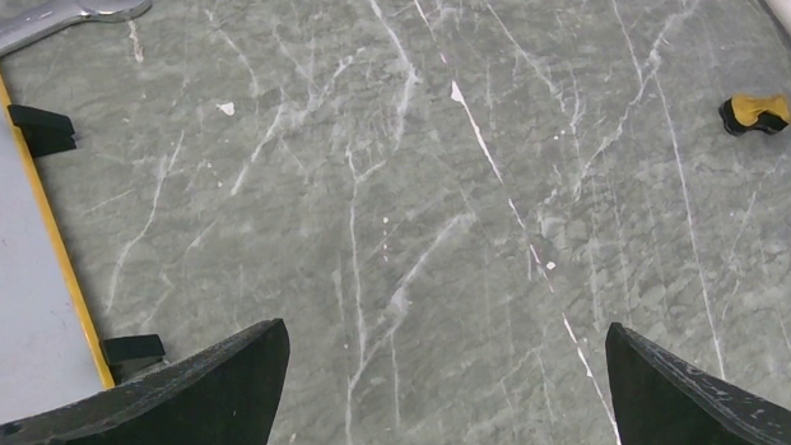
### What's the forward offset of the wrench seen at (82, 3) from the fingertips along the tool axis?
Roughly 29.4 centimeters ahead of the tips.

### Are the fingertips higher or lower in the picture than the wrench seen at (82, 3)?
In the picture, the fingertips appear lower than the wrench seen at (82, 3).

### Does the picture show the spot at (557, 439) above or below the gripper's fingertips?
In the picture, the spot at (557, 439) is below the gripper's fingertips.

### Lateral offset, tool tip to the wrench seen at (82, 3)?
That's 26.2 centimeters to the left.

